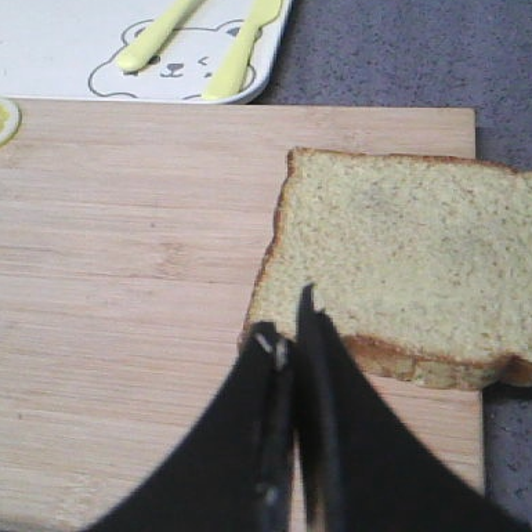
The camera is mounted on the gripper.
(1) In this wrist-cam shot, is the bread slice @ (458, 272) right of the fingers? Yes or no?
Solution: Yes
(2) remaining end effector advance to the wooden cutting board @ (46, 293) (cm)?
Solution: The wooden cutting board @ (46, 293): 18.3 cm.
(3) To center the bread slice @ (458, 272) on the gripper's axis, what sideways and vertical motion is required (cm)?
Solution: Move 6.9 cm right and 6.2 cm down.
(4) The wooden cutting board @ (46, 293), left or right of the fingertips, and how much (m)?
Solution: That's 0.114 m left.
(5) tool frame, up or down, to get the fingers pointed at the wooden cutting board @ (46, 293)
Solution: It's down.
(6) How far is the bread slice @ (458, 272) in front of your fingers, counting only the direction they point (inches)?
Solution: 6.1 in ahead.
